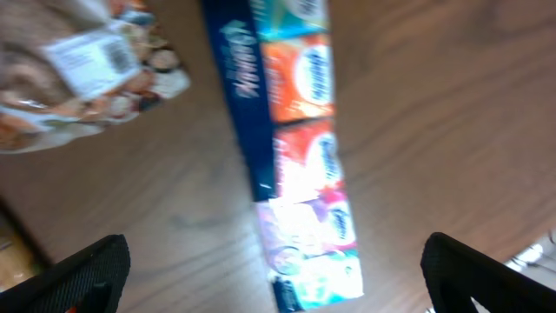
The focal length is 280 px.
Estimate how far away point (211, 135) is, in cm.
23.8
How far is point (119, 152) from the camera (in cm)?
23.4
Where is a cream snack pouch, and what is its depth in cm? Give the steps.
Position in the image: (288, 18)
Edge pixels: (254, 20), (327, 20)
Size in the image = 327 - 254 = 73 px
Real size ≈ 4.4 cm
Distance from the camera = focal length * real size / size in the image = 280 * 4.4 / 73 = 16.9 cm
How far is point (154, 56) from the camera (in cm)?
21.2
